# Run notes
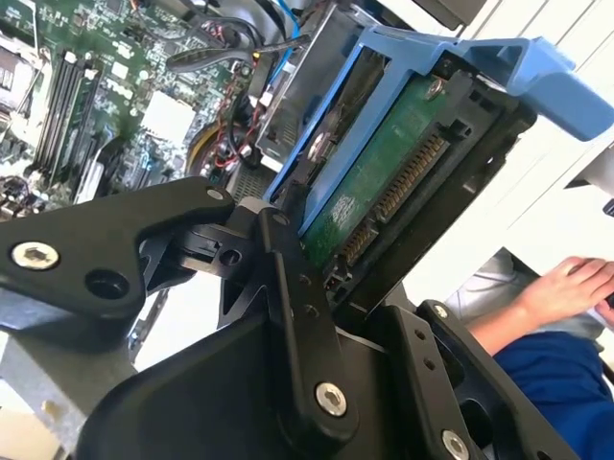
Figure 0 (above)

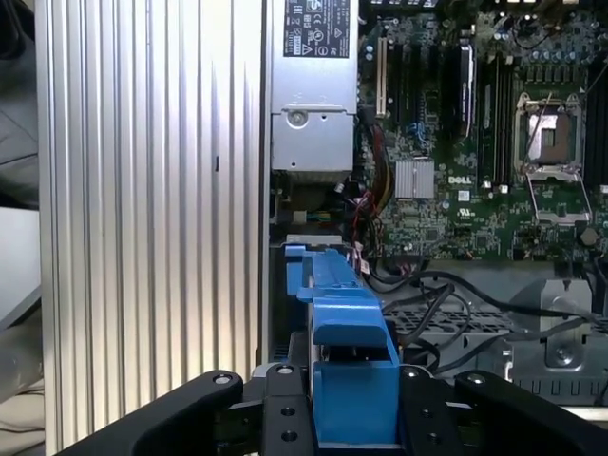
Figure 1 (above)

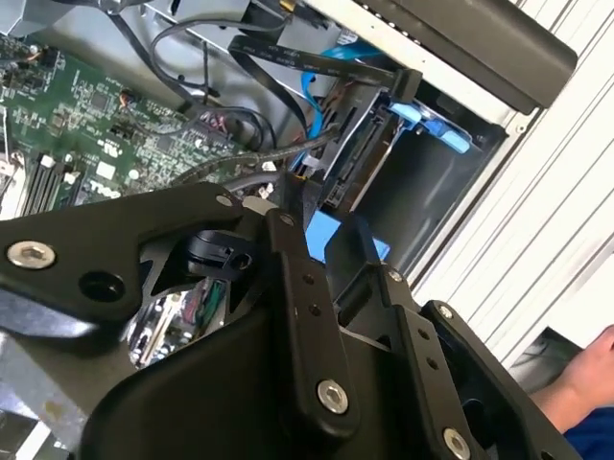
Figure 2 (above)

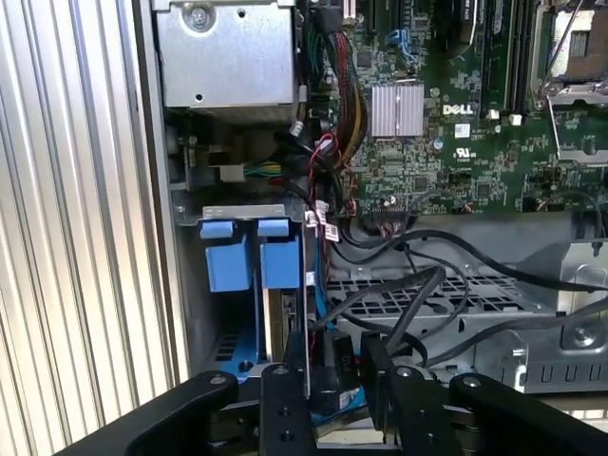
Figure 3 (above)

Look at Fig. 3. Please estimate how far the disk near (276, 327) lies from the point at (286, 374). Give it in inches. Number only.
4.5

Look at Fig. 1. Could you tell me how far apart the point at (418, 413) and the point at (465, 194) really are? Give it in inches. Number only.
15.3

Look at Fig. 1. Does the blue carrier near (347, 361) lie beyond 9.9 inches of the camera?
No

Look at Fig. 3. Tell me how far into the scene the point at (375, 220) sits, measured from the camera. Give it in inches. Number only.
13.4

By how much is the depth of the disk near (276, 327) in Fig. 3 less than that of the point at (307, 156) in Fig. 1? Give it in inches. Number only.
2.6

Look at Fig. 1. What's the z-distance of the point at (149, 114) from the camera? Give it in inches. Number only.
17.8

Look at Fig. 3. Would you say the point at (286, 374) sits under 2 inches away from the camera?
No

